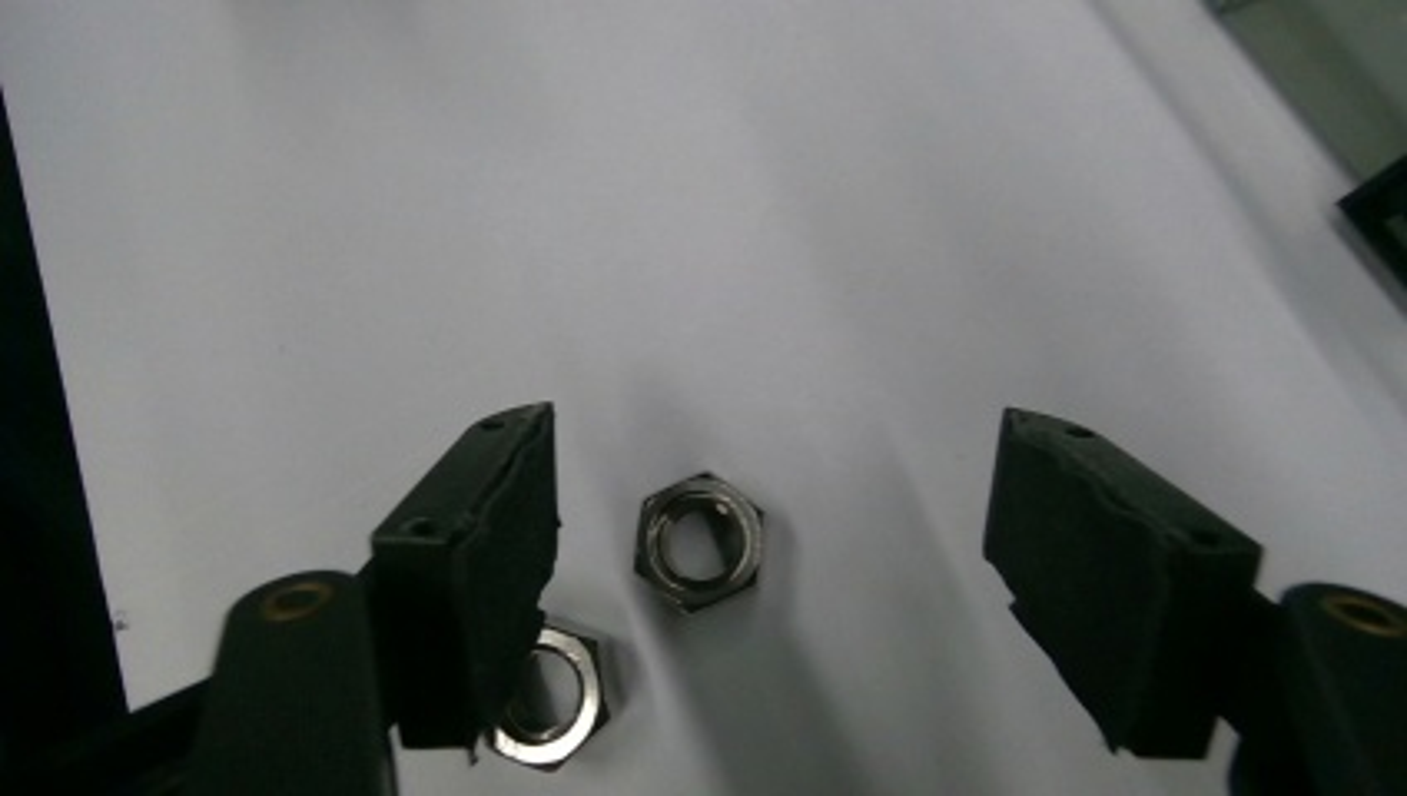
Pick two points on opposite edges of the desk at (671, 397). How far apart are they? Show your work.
Real size ≈ 24.5 cm
Opposite edges: (68, 397), (1392, 397)
Apparent size = 1392 - 68 = 1324 px
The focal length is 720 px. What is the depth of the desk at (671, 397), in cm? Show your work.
Distance = focal length * real size / apparent size = 720 * 24.5 / 1324 = 13.3 cm
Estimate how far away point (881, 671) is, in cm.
11.7
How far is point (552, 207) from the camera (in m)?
0.145
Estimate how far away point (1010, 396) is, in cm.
12.6
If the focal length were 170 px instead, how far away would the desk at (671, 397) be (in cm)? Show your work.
Distance = focal length * real size / apparent size = 170 * 24.5 / 1324 = 3.1 cm
